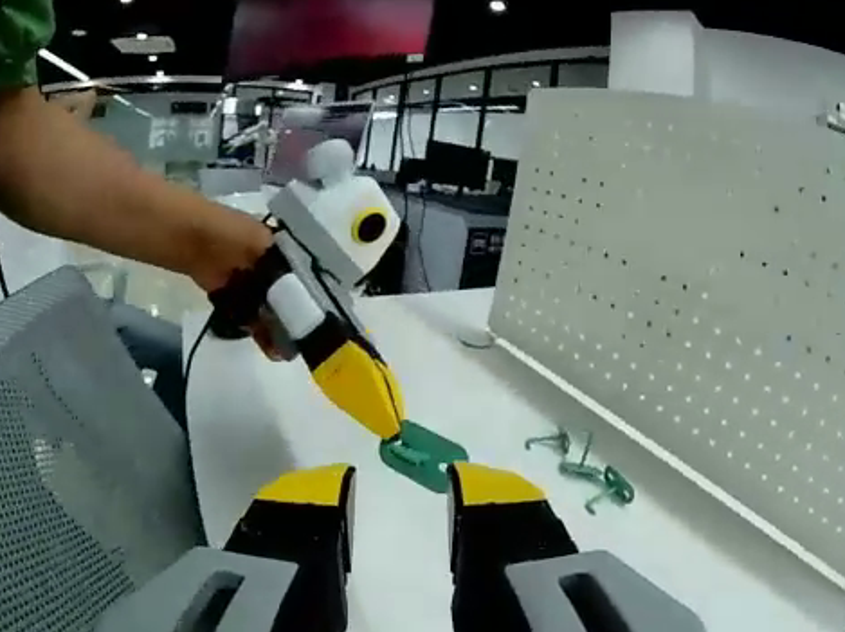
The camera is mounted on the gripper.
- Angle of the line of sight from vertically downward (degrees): 67
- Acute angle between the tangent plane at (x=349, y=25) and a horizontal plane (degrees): 89
